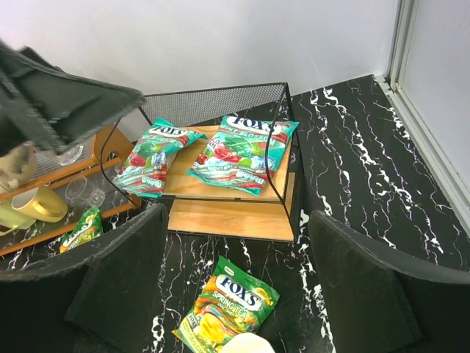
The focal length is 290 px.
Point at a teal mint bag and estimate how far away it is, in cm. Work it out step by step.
Pixel: (232, 161)
Edge pixels: (214, 135), (278, 165)
Span in the image = sqrt((278 - 214)**2 + (165 - 135)**2) = 71 px
True span ~ 11.1 cm
Distance from the camera = focal length * true span / span in the image = 290 * 11.1 / 71 = 45.3 cm
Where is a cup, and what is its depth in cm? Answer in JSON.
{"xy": [40, 202], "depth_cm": 68.0}
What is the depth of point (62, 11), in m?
0.55
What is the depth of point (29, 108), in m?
0.21
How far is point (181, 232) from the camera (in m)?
0.63
